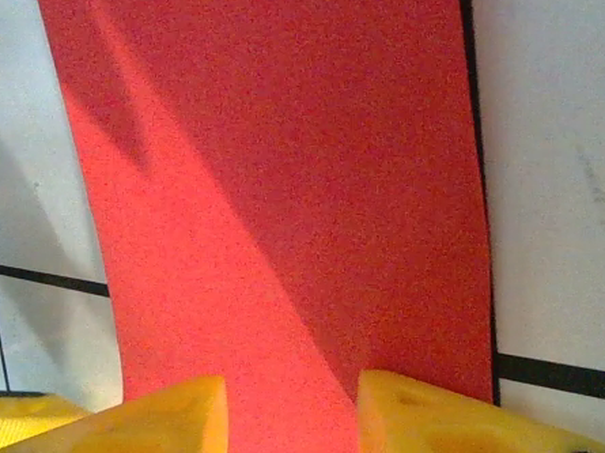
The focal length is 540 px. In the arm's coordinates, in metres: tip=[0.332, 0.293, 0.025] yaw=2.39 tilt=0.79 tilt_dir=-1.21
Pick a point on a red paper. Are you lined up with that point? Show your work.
Red paper: pixel (267, 143)
Going straight down, the gripper lands at: (325, 380)
Error right in the image ≈ -0.011 m
Error up in the image ≈ 0.044 m
Image right, in the arm's axes = (cos(yaw), sin(yaw)) = (cos(2.39), sin(2.39)) = (-0.731, 0.683)
Image up, in the arm's axes = (-sin(yaw), cos(yaw)) = (-0.683, -0.731)
Move = error right * image right + error up * image up = -0.011 * (-0.731, 0.683) + 0.044 * (-0.683, -0.731) = (-0.022, -0.040) m
Goal = tip + move = (0.332, 0.293) + (-0.022, -0.040) = (0.310, 0.253) m
Distance to move = sqrt((-0.022)^2 + (-0.040)^2) = 0.046 m
Lined up (within 0.02 m)? 0.046 >= 0.02, so no
